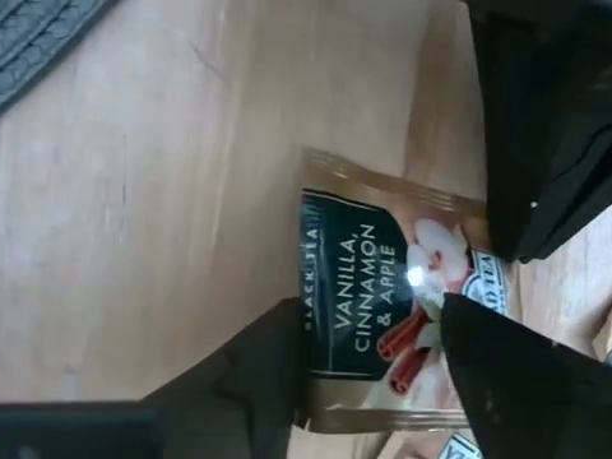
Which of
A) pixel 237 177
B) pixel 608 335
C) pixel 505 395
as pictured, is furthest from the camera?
pixel 608 335

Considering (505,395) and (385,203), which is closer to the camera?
(505,395)

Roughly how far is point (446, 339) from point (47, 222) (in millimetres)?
92

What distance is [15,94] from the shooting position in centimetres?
8.2

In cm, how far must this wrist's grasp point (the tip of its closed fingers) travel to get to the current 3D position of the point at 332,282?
2.1

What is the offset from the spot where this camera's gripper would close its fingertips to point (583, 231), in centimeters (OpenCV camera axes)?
(7.3, -1.9, 1.9)

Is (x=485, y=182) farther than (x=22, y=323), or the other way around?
(x=485, y=182)

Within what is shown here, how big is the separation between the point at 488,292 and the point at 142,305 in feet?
0.289

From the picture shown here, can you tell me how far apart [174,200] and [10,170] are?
3.0 cm

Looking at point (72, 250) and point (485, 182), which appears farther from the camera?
point (485, 182)

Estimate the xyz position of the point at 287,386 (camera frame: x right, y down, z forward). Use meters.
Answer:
(-0.004, 0.033, 0.088)

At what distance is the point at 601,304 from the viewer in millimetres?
132

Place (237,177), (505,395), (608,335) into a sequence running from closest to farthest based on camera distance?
(505,395) → (237,177) → (608,335)

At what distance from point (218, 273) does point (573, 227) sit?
9.4 centimetres

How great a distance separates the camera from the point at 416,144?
107 mm

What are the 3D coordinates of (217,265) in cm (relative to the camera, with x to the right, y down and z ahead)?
(-2.0, 0.8, 9.5)

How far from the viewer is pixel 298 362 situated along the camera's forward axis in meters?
0.093

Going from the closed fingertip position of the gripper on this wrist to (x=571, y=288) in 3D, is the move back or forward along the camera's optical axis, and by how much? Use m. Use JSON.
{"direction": "forward", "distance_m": 0.019}

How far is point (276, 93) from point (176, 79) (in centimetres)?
2.2

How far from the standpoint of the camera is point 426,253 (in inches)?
4.03

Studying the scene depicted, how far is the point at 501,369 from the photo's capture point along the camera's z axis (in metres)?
0.073

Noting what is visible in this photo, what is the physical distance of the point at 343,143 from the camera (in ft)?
0.333

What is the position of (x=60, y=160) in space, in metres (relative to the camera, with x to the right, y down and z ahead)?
(-0.049, -0.014, 0.084)

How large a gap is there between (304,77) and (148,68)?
0.111 ft

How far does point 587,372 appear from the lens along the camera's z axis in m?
0.061

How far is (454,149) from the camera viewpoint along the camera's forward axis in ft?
0.363

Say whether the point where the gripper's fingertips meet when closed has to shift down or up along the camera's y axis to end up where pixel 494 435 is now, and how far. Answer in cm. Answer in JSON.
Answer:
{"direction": "down", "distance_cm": 2.0}
